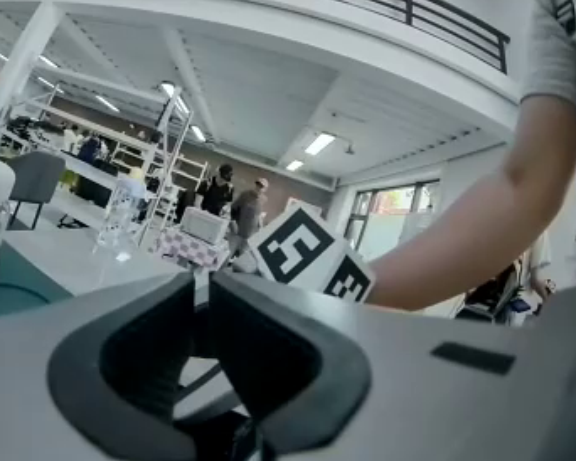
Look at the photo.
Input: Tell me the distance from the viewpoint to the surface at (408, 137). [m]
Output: About 3.499 meters from the camera.
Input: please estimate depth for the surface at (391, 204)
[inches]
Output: Its depth is about 189.5 inches.
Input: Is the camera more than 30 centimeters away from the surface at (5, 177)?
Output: No
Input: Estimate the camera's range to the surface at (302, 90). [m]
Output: The camera is 3.010 meters from the surface at (302, 90).
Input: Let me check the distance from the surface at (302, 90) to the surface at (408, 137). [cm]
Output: 167.2 centimeters or so.
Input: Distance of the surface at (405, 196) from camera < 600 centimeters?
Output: Yes
